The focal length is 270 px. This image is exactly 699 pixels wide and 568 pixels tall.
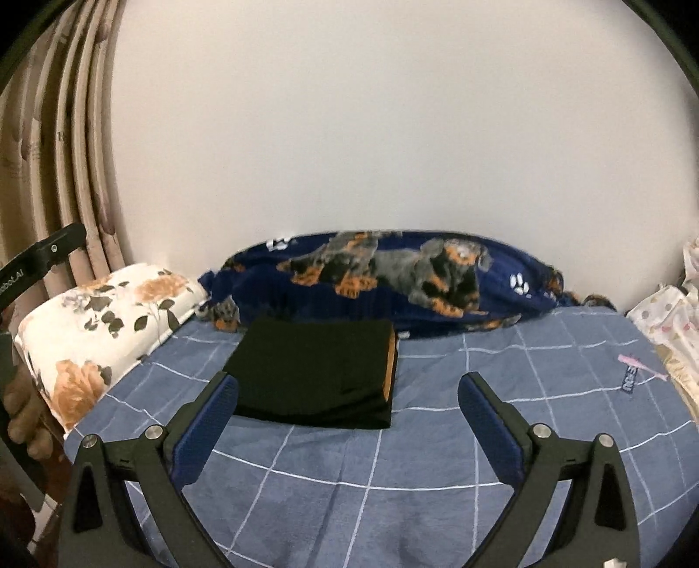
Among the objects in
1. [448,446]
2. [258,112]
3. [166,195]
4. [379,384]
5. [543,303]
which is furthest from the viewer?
[166,195]

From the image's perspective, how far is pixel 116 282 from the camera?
2.008 ft

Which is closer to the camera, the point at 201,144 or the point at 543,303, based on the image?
the point at 543,303

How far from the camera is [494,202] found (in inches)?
20.34

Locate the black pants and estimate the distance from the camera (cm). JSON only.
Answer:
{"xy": [315, 372], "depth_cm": 38.3}

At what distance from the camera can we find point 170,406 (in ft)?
1.209

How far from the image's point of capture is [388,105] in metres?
0.471

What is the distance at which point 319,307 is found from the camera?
502 millimetres

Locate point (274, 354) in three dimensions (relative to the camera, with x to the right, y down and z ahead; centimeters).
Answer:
(-12.1, 9.5, 42.7)

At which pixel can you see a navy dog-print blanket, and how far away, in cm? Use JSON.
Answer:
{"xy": [393, 279], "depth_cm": 47.5}

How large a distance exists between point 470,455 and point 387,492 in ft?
0.352

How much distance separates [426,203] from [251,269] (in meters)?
0.437

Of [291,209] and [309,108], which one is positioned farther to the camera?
[291,209]

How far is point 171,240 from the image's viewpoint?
74.9 cm

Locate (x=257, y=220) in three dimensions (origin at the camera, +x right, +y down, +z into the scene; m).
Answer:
(-0.236, -0.201, 0.663)

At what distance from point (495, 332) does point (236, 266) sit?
63.7cm

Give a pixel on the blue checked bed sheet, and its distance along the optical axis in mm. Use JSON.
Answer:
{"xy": [437, 437], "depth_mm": 290}

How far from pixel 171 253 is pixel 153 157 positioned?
0.347 metres

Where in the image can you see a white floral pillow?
(104,323)

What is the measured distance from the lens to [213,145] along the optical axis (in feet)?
1.916

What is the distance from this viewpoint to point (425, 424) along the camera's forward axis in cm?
31.2
